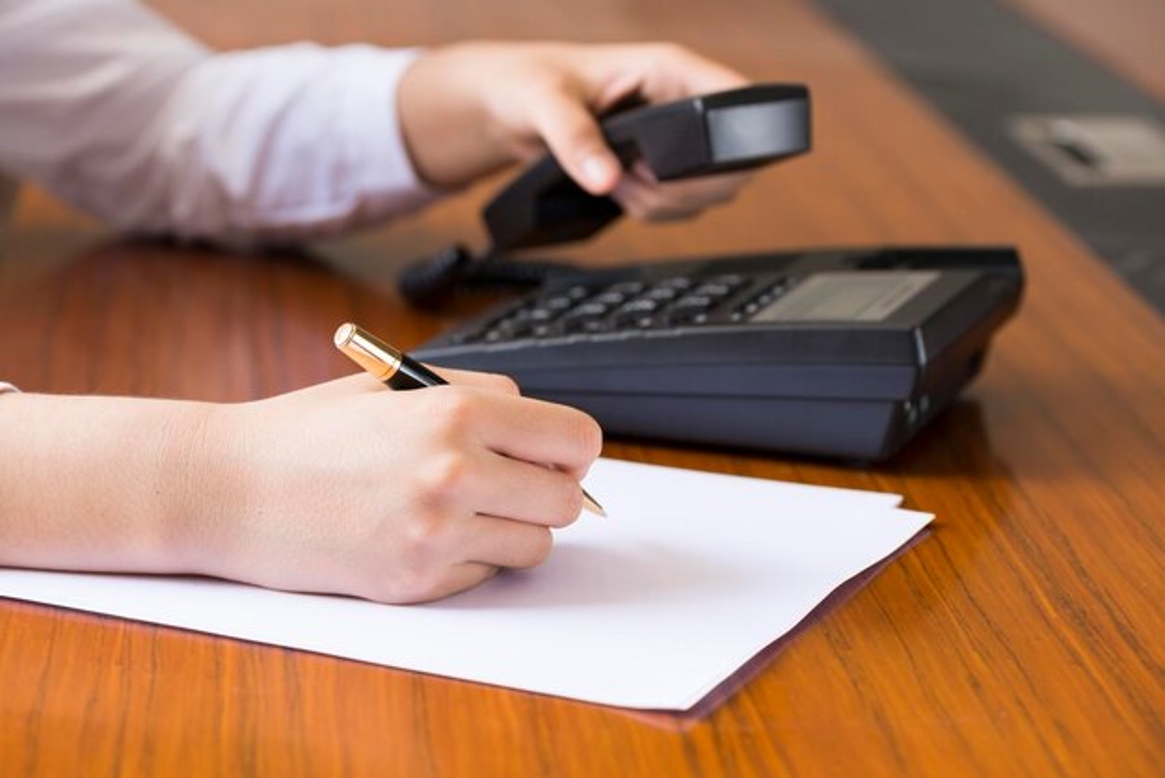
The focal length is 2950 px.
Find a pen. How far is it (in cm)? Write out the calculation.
Pixel: (402, 373)
Endpoints: (337, 330), (605, 510)
Size in pixels = sqrt((605 - 337)^2 + (510 - 330)^2) = 323 px
Real size ≈ 10.5 cm
Distance = focal length * real size / size in pixels = 2950 * 10.5 / 323 = 95.9 cm
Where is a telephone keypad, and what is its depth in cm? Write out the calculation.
Pixel: (631, 308)
Endpoints: (460, 337), (784, 289)
Size in pixels = sqrt((784 - 460)^2 + (337 - 289)^2) = 328 px
Real size ≈ 12.5 cm
Distance = focal length * real size / size in pixels = 2950 * 12.5 / 328 = 112.4 cm
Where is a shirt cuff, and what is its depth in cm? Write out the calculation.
Pixel: (382, 129)
Endpoints: (367, 47), (397, 213)
Size in pixels = sqrt((397 - 367)^2 + (213 - 47)^2) = 169 px
Real size ≈ 7.7 cm
Distance = focal length * real size / size in pixels = 2950 * 7.7 / 169 = 134.4 cm
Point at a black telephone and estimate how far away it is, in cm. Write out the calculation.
Pixel: (726, 309)
Endpoints: (414, 270), (983, 343)
Size in pixels = sqrt((983 - 414)^2 + (343 - 270)^2) = 574 px
Real size ≈ 21.3 cm
Distance = focal length * real size / size in pixels = 2950 * 21.3 / 574 = 109.5 cm
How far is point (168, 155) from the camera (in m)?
1.39
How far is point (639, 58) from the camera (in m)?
1.26
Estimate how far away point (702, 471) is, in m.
1.06
